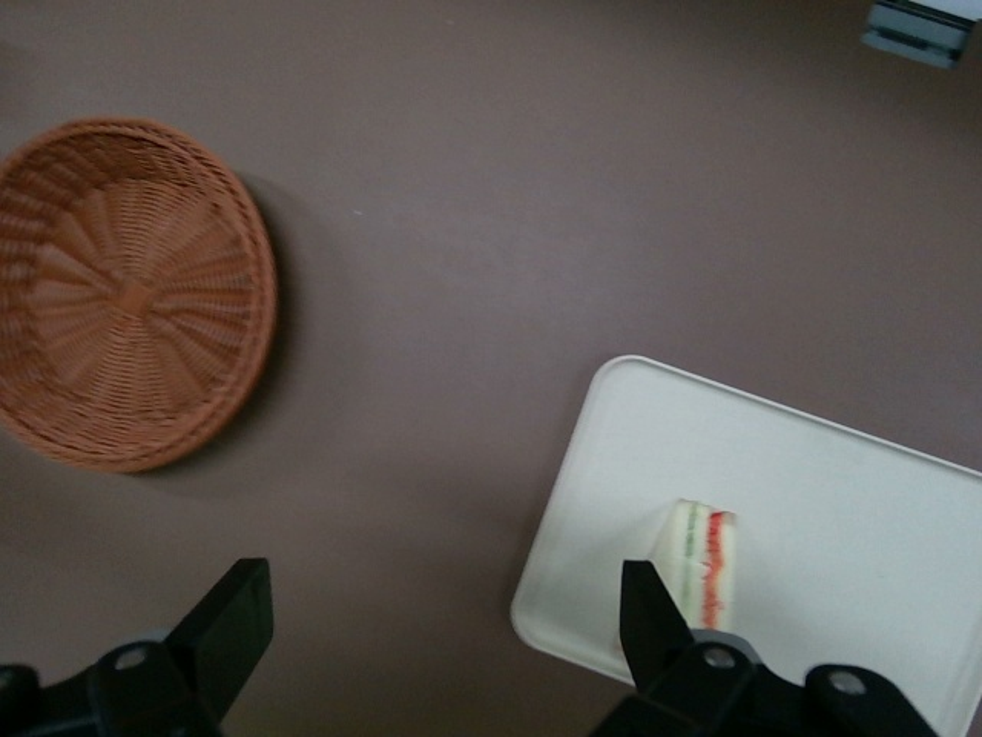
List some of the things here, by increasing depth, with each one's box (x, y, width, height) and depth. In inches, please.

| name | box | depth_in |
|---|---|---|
| white striped sandwich | [654, 501, 81, 130] | 18.7 |
| white plastic tray | [512, 356, 470, 381] | 19.1 |
| brown wicker basket | [0, 120, 276, 351] | 20.8 |

